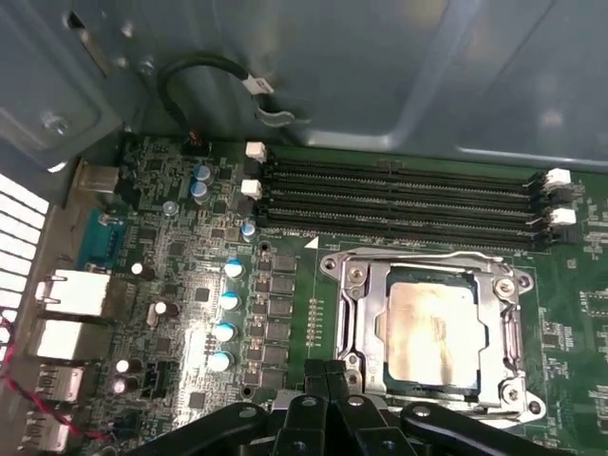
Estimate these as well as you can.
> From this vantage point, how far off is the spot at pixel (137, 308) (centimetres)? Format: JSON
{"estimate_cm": 17.5}
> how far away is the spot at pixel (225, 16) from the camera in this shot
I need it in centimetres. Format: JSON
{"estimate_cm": 13.0}
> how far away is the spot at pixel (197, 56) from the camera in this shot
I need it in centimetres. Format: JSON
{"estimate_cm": 14.5}
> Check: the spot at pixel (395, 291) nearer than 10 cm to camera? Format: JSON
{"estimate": false}
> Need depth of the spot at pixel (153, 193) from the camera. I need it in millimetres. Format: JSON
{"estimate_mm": 192}
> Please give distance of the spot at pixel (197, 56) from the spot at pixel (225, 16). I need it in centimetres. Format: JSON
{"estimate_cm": 2.2}
